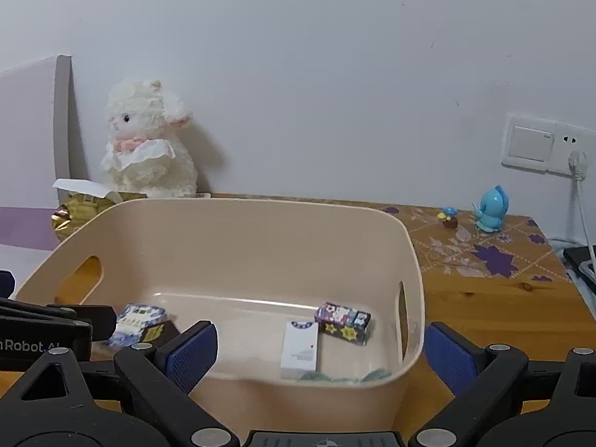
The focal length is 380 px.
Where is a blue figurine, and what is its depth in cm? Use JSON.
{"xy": [495, 201], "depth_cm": 52.7}
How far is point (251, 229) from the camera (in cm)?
36.1
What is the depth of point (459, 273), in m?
0.462
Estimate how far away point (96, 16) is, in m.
0.503
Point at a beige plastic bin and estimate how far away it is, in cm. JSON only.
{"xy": [245, 266], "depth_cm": 38.0}
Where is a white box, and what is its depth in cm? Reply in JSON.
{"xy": [298, 358], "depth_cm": 32.0}
